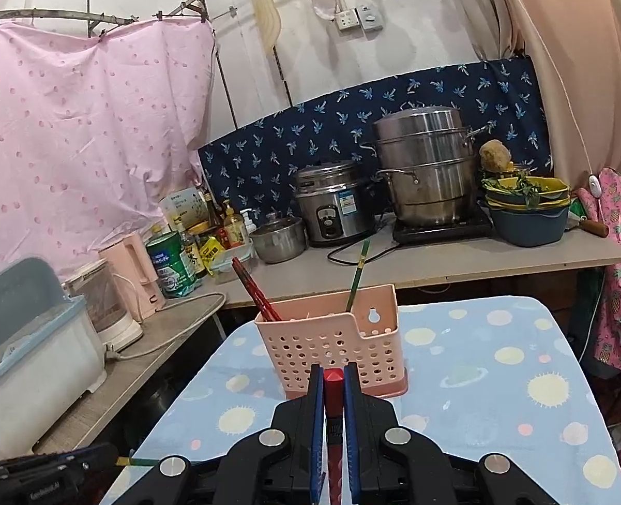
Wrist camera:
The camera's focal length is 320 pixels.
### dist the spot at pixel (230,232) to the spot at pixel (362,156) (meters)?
approximately 0.587 meters

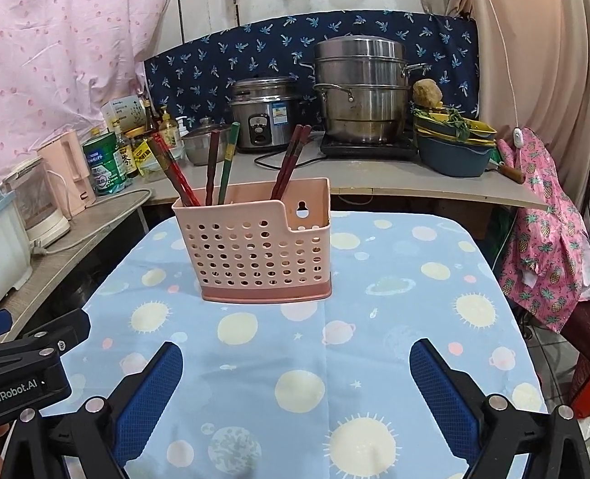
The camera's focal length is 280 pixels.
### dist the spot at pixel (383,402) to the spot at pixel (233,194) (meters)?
approximately 0.302 meters

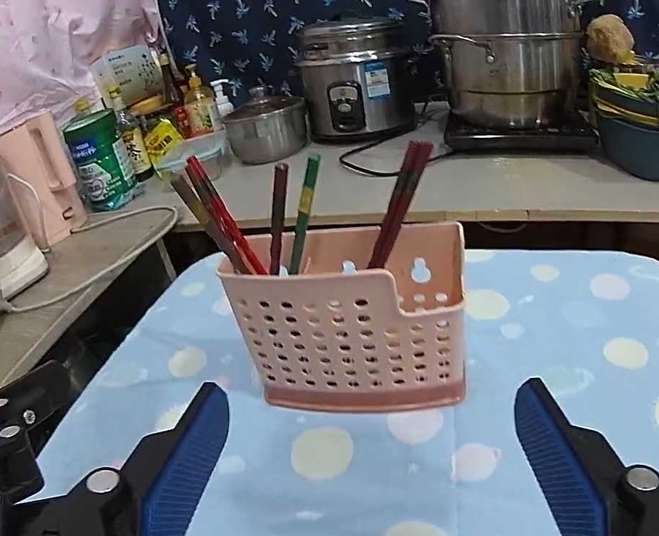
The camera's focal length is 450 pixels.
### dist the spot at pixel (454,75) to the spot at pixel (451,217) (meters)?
approximately 0.307 meters

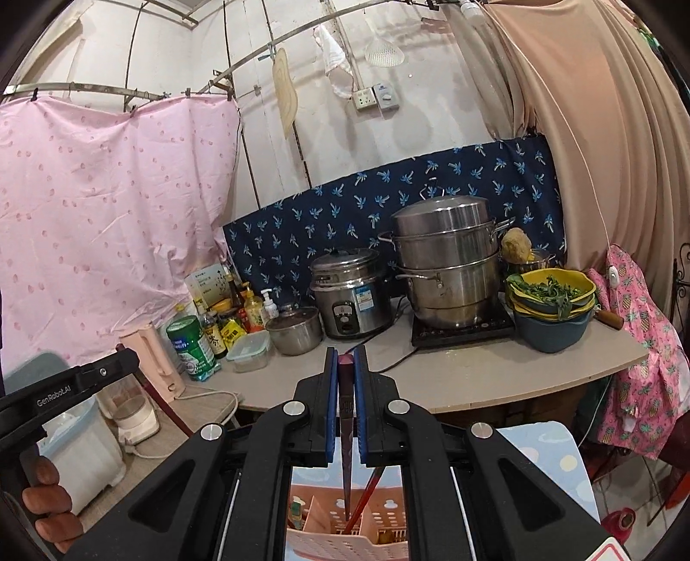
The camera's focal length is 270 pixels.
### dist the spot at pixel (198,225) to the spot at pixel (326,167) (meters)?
approximately 0.604 meters

